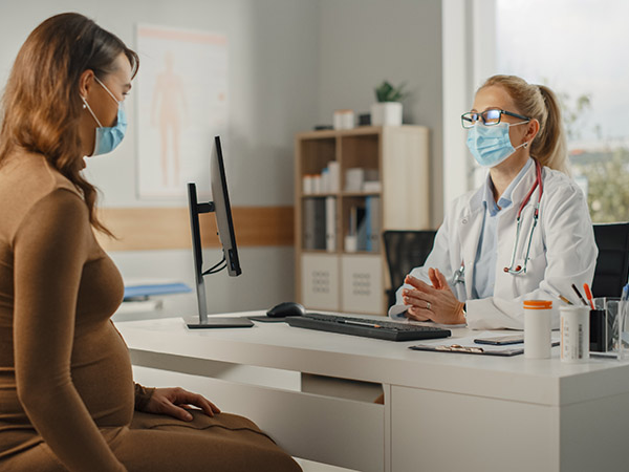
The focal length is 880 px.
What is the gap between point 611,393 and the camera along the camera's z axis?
165cm

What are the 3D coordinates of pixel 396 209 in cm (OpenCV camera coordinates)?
(51, -16, 540)

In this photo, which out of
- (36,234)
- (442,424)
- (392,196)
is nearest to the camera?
(36,234)

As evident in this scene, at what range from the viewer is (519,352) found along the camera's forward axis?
182 centimetres

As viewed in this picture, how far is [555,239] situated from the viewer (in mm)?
2462

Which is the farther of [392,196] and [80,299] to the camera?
[392,196]

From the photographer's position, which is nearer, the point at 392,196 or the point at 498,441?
the point at 498,441

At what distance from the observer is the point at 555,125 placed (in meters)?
2.78

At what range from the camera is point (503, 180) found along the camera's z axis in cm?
273

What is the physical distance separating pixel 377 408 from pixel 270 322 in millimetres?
736

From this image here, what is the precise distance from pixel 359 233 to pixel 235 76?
1375mm

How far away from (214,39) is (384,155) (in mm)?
1431

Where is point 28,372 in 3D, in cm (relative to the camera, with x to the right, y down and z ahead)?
(-45, 22, 137)

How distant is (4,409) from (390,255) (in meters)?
3.21

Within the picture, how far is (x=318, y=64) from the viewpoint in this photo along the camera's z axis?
632cm

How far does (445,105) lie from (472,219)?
9.39 ft

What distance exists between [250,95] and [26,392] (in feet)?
15.5

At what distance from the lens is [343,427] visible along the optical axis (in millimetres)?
1872

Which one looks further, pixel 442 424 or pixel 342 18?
pixel 342 18

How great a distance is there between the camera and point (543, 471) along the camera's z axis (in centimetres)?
156

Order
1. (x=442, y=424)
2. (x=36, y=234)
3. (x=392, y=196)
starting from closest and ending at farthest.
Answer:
(x=36, y=234) < (x=442, y=424) < (x=392, y=196)

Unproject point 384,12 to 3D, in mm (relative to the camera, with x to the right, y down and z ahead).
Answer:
(464, -1490, 5832)

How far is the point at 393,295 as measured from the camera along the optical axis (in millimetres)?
4452
